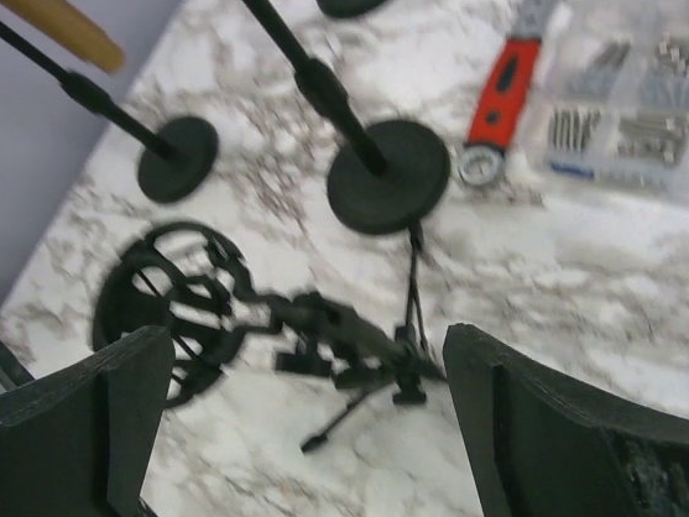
Could you check if the surface at (480,183) is closer to the camera than 26 centimeters? Reply YES or NO. NO
Is the surface at (683,140) further back in the scene than the surface at (548,109)? Reply YES or NO. NO
Estimate the distance from the camera to the surface at (432,372). 30.3 centimeters
Is the surface at (85,147) farther from the camera than the surface at (676,281)? Reply YES or NO. YES
Any idea how far the surface at (432,372) is from the surface at (676,281)? 16.8 centimeters
Tell me the distance between the camera and the surface at (316,141). 47.9 centimeters
Distance of the surface at (480,183) relative to the surface at (85,147)? 54.6 centimeters
